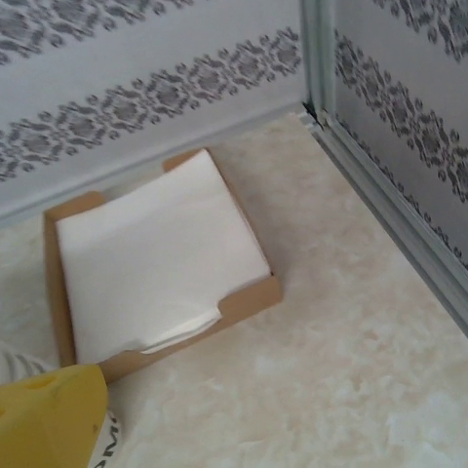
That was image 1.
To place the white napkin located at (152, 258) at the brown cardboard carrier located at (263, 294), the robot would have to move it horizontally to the right in the image.
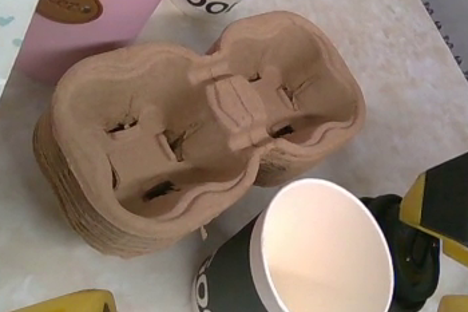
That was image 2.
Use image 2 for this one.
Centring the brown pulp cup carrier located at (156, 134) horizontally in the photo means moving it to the right.
